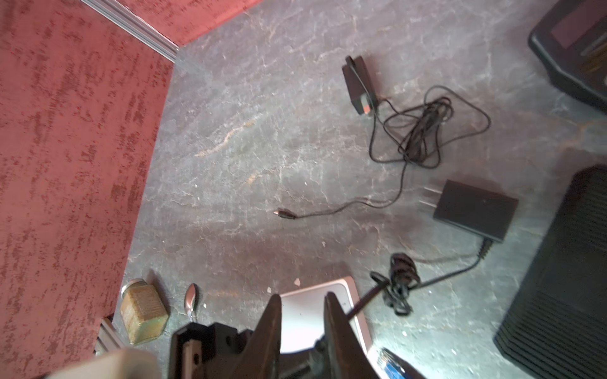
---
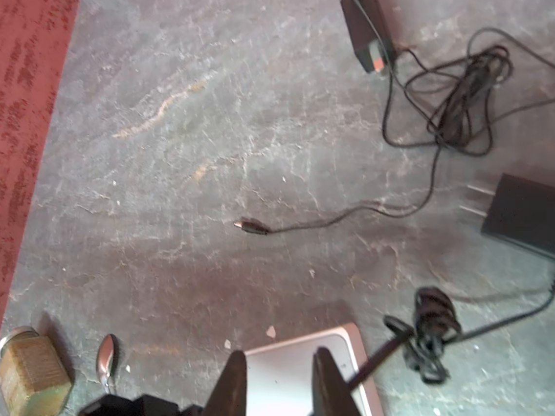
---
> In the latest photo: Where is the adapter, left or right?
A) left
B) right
B
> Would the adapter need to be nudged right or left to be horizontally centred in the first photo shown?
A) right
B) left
B
